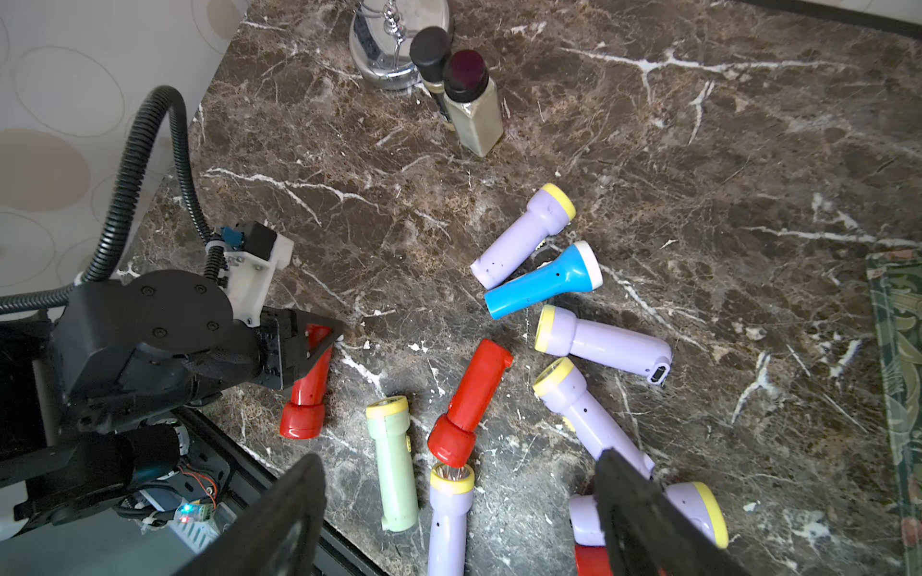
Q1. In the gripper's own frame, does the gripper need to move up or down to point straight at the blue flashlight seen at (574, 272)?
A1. Down.

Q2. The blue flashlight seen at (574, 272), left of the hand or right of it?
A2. Right.

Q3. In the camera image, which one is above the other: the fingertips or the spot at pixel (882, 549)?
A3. The fingertips.

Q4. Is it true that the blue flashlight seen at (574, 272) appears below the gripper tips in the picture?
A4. No.

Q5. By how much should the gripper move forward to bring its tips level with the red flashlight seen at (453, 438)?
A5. 16.1 centimetres.

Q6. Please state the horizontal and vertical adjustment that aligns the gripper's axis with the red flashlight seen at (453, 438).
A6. Left by 0.8 centimetres; down by 18.2 centimetres.

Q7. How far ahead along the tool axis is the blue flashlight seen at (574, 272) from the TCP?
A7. 22.3 centimetres.

